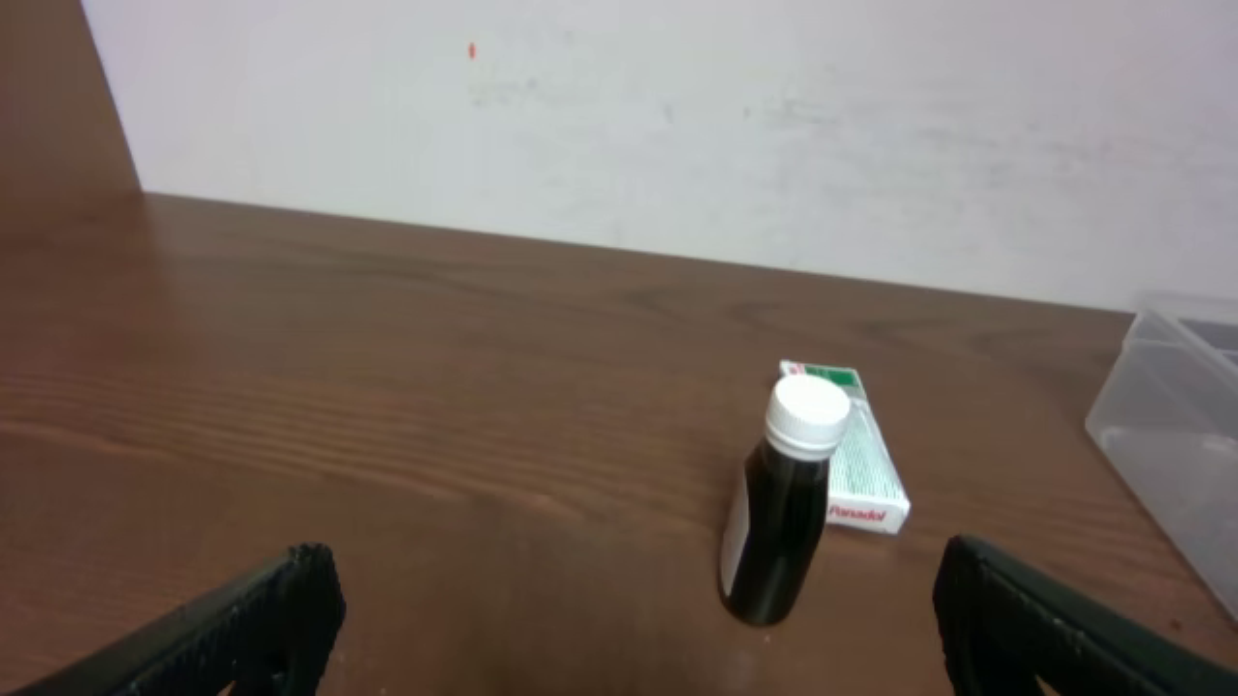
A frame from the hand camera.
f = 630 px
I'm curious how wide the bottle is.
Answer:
3.5 cm
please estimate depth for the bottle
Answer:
25.0 cm
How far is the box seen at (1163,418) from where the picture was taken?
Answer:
36.6 cm
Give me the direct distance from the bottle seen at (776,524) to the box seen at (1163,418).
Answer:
28.4 cm
